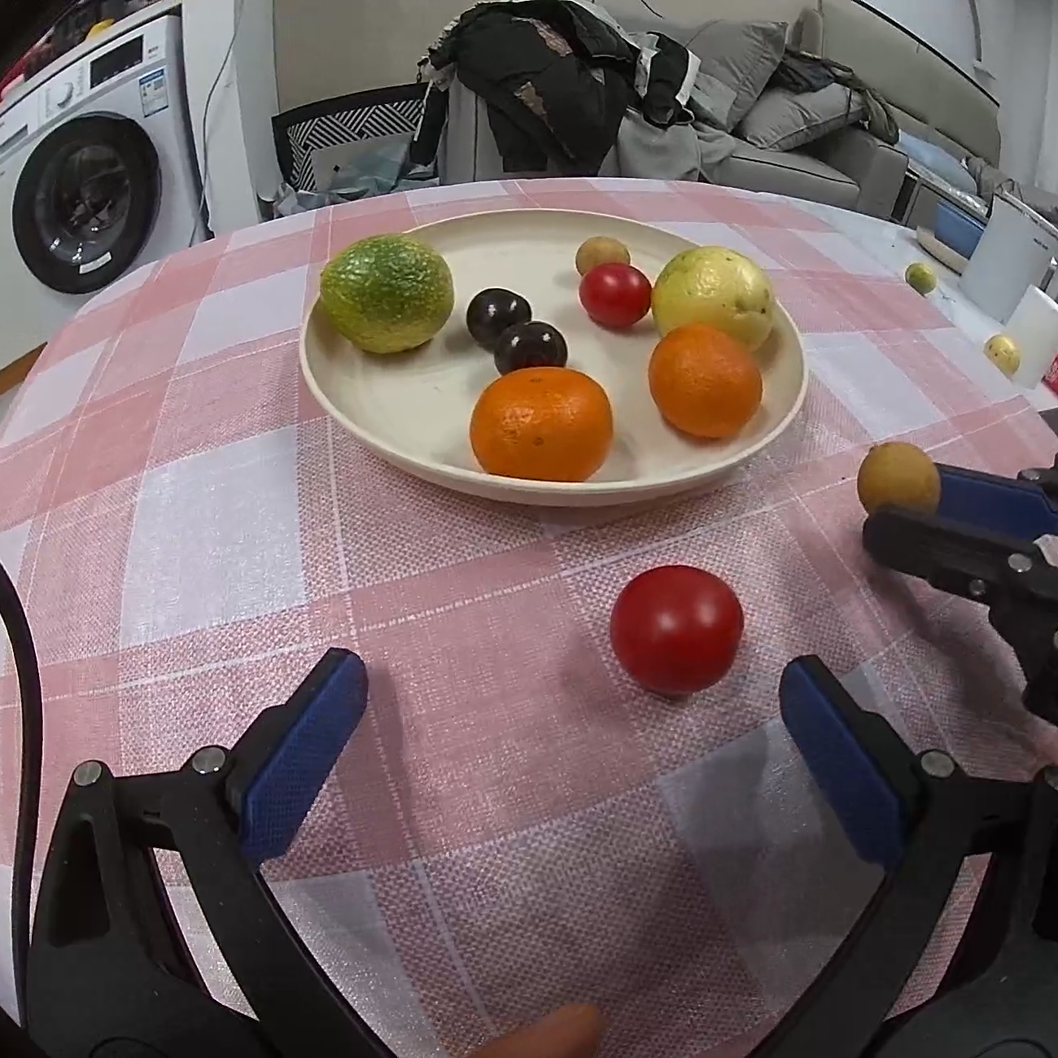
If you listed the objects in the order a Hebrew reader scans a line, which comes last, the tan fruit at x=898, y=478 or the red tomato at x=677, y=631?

the red tomato

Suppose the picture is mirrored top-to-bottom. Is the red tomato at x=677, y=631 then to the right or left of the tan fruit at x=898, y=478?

left

